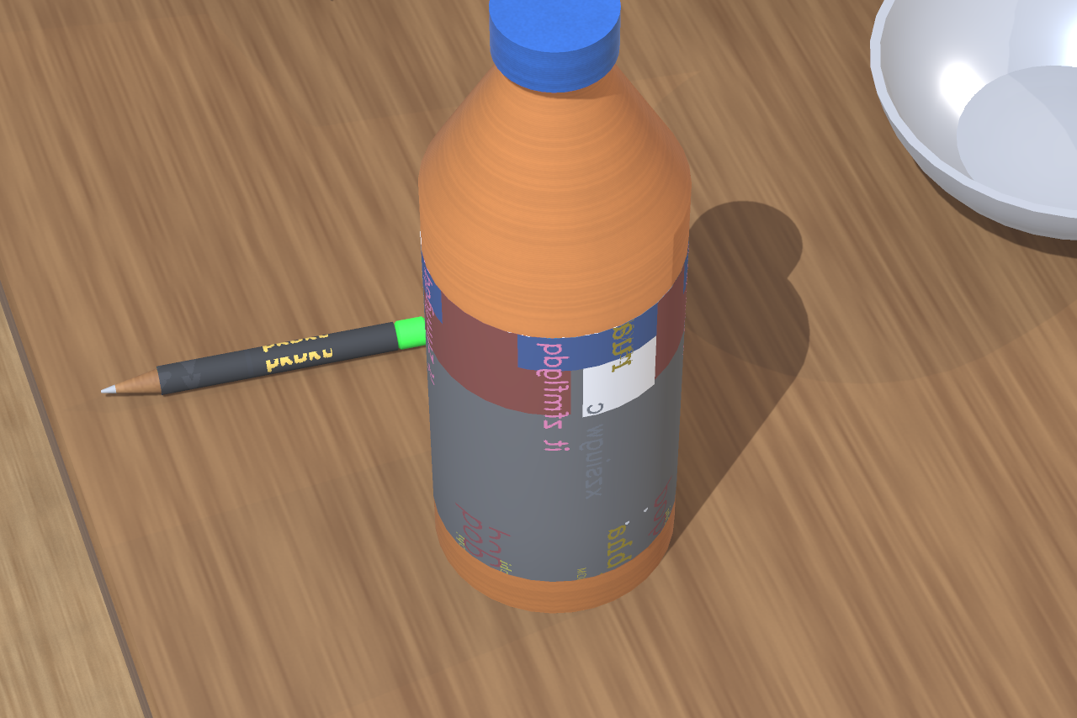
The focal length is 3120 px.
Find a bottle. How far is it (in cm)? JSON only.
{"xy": [554, 315], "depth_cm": 74.4}
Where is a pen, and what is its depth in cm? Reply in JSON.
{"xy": [276, 358], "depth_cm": 88.8}
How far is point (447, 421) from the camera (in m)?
0.800
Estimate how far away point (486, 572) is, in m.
0.836
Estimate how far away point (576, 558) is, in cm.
82.2
